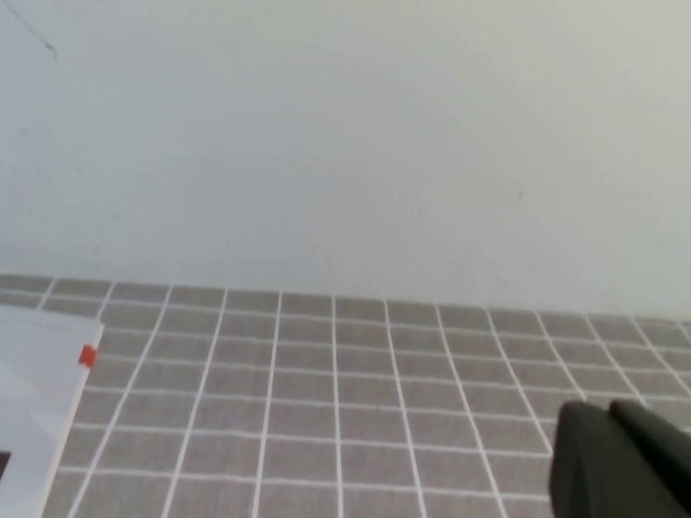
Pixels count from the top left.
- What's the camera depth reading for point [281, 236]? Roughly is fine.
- ~585 mm
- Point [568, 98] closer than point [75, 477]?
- no
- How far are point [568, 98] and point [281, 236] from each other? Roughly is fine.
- ~267 mm
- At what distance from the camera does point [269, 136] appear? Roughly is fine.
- ~541 mm
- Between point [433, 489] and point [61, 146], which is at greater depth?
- point [61, 146]
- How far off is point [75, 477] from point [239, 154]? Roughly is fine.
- ~282 mm
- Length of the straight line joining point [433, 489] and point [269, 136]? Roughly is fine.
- ~304 mm
